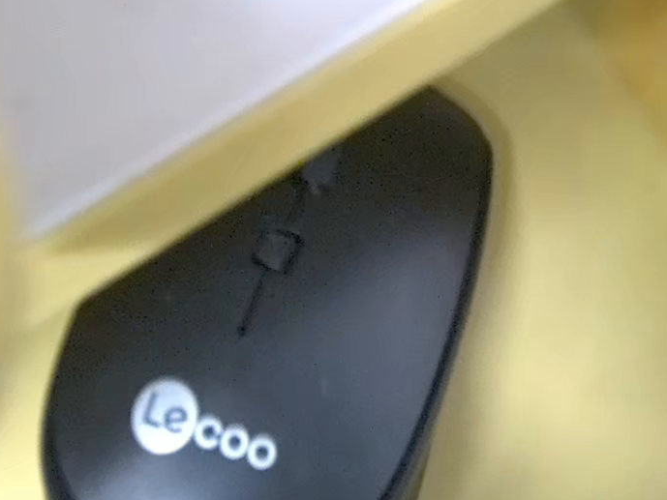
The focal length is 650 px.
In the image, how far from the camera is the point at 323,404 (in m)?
0.09

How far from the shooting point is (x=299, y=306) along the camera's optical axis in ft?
0.31

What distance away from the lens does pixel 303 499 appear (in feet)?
0.28

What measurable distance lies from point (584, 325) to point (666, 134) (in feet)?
0.13

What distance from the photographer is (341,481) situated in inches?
3.40

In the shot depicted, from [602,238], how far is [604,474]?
41 millimetres

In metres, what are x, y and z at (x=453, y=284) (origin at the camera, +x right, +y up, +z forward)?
(0.018, -0.005, 0.098)

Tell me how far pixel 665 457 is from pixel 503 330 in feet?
0.11

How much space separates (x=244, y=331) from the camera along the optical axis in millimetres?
94

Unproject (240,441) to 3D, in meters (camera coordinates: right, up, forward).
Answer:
(-0.012, -0.025, 0.088)

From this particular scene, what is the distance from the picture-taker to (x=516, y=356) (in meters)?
0.12

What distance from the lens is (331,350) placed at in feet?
0.30

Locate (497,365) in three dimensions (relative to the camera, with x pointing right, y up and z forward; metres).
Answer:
(0.031, -0.020, 0.119)

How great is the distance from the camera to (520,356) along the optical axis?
119 mm

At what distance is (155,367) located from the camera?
91 millimetres
